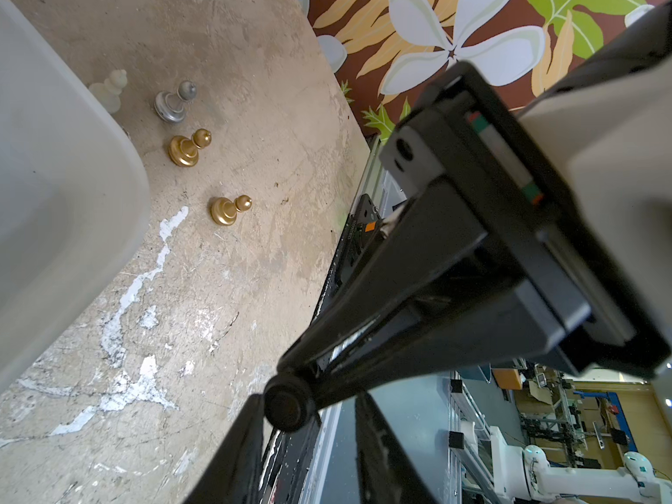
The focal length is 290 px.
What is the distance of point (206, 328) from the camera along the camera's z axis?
23.4cm

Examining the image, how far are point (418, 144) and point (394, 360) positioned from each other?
0.063 m

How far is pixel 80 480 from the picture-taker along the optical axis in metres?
0.154

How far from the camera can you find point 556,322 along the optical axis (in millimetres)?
85

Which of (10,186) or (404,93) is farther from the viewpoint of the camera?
(404,93)

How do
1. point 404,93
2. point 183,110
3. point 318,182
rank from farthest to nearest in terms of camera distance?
point 404,93 → point 318,182 → point 183,110

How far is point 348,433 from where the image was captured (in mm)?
362

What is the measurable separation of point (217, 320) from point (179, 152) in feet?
0.443

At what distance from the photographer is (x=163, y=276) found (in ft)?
0.693

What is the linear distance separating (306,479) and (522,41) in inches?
27.13

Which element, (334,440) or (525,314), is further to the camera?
(334,440)

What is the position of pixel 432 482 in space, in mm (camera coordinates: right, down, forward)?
(175, 396, 563)

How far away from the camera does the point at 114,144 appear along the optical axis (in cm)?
14.2

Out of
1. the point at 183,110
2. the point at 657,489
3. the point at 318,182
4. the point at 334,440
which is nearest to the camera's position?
the point at 183,110

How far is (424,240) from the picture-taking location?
8.9cm

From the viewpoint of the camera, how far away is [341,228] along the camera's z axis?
1.496 feet

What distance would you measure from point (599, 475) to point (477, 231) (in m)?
1.082

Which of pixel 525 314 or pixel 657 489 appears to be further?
pixel 657 489

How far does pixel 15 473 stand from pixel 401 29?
2.276 ft

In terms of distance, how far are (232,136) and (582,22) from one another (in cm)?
58.2

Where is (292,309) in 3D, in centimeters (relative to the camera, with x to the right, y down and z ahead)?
(-5.0, 6.0, 32.7)

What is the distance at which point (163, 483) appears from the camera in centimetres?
18.9

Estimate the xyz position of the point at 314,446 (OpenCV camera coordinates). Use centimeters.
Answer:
(-2.4, 19.4, 31.5)
